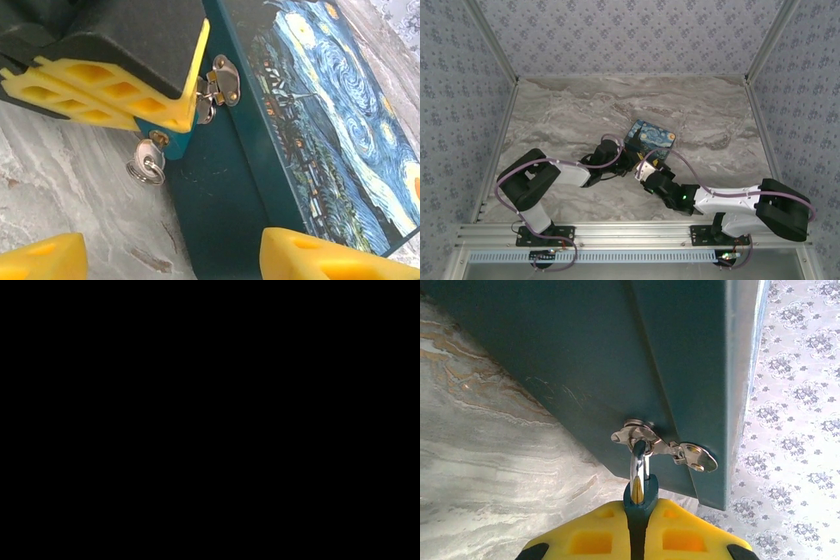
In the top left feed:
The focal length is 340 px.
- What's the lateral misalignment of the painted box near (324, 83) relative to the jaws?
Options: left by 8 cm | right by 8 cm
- right by 8 cm
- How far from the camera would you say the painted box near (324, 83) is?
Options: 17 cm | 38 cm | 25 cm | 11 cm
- 17 cm
